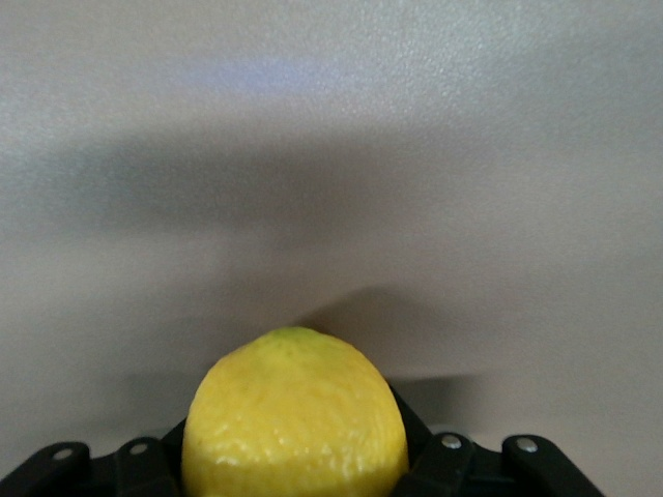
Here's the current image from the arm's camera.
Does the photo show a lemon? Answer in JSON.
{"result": true}
